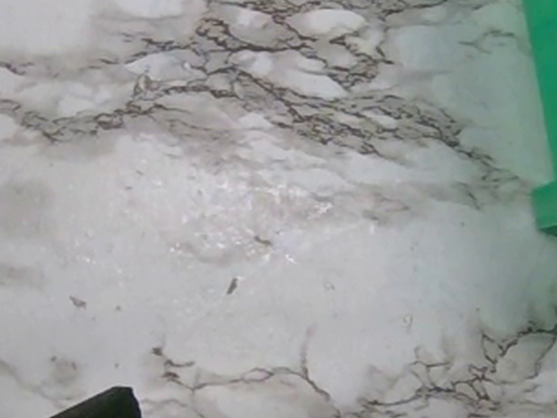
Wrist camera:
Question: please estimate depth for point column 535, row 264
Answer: 278 millimeters

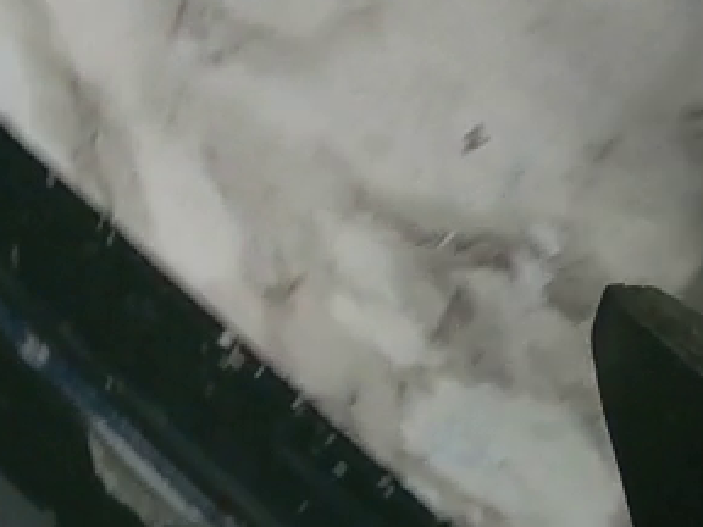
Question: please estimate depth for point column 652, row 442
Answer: 130 millimeters

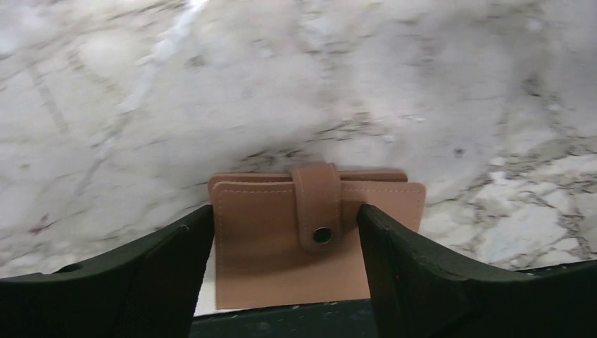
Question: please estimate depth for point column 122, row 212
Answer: 155 millimeters

